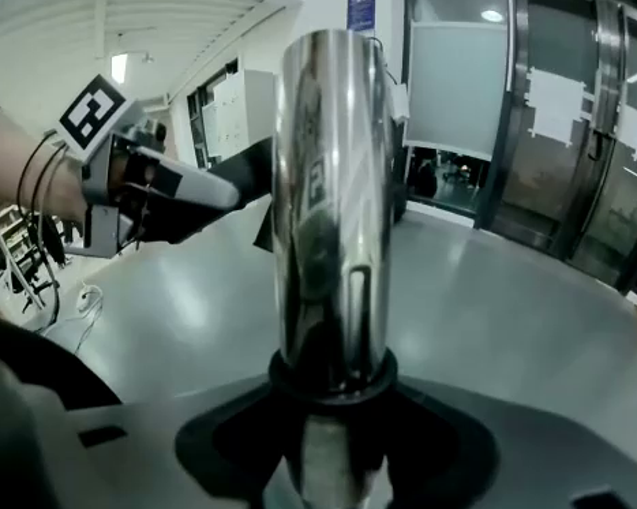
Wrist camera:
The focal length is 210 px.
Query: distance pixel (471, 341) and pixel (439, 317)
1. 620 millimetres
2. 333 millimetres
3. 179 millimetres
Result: 3. 179 millimetres
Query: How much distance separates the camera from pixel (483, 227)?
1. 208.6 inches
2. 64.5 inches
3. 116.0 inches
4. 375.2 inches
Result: 2. 64.5 inches
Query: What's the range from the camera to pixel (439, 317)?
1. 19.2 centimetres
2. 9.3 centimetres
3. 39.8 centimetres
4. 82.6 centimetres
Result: 4. 82.6 centimetres
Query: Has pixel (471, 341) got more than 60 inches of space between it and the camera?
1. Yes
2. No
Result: 2. No
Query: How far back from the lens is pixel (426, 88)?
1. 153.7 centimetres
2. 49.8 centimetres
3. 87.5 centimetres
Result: 1. 153.7 centimetres
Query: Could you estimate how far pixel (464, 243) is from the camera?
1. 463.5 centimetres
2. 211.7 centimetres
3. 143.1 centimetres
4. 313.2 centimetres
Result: 3. 143.1 centimetres
